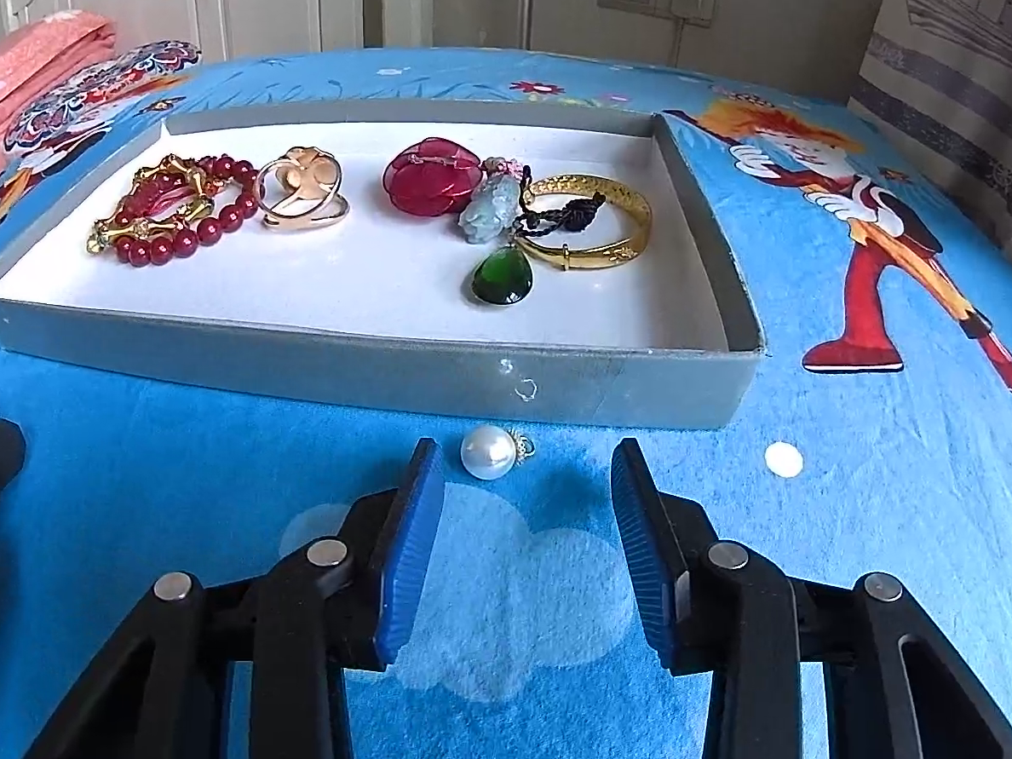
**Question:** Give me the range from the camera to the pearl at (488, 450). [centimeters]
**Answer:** about 12.4 cm

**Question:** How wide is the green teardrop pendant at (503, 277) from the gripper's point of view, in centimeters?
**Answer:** about 2.2 cm

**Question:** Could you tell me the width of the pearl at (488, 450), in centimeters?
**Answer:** about 1.4 cm

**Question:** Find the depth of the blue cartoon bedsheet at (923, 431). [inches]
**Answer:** about 5.7 in

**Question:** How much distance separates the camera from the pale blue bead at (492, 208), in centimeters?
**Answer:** about 19.4 cm

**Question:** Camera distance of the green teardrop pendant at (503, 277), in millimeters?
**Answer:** about 176 mm

